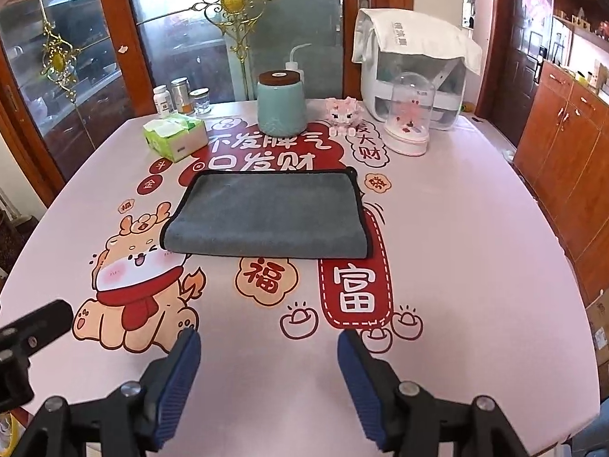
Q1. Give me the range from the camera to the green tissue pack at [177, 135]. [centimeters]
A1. roughly 53cm

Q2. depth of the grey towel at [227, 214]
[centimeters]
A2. roughly 42cm

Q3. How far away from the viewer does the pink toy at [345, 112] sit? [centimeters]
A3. roughly 53cm

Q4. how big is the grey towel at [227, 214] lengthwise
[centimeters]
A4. roughly 30cm

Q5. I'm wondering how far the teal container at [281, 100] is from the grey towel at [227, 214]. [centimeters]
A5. roughly 28cm

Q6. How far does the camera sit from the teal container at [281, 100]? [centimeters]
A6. roughly 51cm

